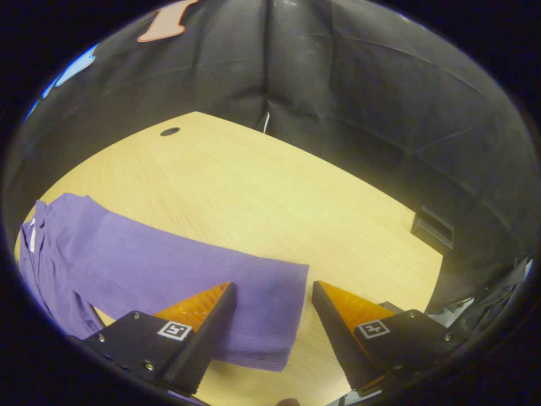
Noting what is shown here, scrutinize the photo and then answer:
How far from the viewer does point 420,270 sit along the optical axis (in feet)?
0.484

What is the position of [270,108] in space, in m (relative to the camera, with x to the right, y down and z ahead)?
(-0.003, -0.389, 0.577)

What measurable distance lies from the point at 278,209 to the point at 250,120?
55.3 centimetres

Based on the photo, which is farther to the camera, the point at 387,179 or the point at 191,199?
the point at 387,179

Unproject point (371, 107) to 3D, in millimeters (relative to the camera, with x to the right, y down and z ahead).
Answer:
(272, -298, 371)

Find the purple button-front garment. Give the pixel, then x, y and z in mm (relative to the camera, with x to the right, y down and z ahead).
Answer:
[139,265], at (-135, 70, 139)

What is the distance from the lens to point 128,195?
212mm

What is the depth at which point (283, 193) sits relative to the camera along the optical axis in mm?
227

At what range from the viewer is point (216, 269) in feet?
0.490

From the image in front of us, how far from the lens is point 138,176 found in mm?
247

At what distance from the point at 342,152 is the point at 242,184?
16.46 inches

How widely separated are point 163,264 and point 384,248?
0.237 meters

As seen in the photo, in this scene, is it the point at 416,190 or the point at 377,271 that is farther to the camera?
the point at 416,190

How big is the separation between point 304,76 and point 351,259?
558 millimetres

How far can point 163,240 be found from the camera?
16.6 centimetres

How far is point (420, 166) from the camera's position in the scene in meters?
0.363

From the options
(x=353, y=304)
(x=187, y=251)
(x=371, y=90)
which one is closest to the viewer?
(x=353, y=304)

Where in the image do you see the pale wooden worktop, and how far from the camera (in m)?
(274, 186), 0.236 m

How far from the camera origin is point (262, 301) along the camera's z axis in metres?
0.130
